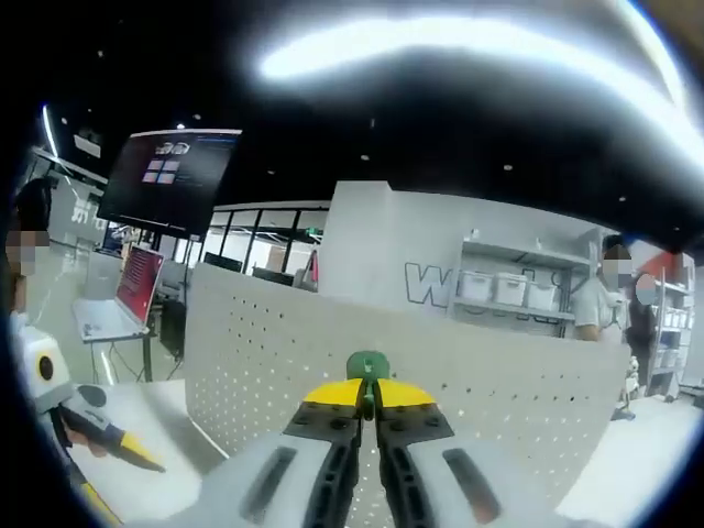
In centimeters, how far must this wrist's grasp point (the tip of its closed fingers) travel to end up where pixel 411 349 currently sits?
10.0

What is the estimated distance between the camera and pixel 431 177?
102.85 inches

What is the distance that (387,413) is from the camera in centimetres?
7.4

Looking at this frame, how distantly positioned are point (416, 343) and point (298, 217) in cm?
414.1

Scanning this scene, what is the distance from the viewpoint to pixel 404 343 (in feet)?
0.729

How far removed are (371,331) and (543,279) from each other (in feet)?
9.338

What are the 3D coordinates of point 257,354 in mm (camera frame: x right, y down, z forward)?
(-148, 118, 283)

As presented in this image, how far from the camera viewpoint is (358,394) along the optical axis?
0.088 metres

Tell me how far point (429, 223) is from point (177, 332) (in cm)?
325.7

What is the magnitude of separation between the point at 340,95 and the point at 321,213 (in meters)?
2.284

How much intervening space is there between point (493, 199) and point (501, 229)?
43.0 centimetres

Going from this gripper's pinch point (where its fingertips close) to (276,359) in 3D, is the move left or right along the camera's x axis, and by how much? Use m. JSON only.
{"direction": "left", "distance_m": 0.126}

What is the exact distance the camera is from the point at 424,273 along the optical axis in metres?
2.660

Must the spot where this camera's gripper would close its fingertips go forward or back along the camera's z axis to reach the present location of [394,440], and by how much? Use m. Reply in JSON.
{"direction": "back", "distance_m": 0.071}

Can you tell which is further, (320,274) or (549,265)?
(320,274)

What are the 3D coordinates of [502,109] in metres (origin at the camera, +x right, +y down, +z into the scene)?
(1.185, -1.386, 1.397)

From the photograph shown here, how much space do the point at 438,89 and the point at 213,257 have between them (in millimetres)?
2965

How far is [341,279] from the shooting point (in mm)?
2794

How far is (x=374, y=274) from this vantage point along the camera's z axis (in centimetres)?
271.6

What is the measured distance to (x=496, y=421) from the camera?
17.2 centimetres

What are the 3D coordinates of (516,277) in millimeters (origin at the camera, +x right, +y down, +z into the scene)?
(1360, 75, 1780)

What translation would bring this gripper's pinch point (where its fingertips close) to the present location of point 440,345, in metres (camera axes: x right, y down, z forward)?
(0.062, 0.019, 0.082)

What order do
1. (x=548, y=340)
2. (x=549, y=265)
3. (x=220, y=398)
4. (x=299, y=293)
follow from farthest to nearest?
(x=549, y=265)
(x=220, y=398)
(x=299, y=293)
(x=548, y=340)

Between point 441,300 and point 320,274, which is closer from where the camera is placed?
point 441,300

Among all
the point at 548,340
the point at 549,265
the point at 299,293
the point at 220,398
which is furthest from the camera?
the point at 549,265

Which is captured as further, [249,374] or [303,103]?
[303,103]

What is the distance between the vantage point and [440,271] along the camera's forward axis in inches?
102.45
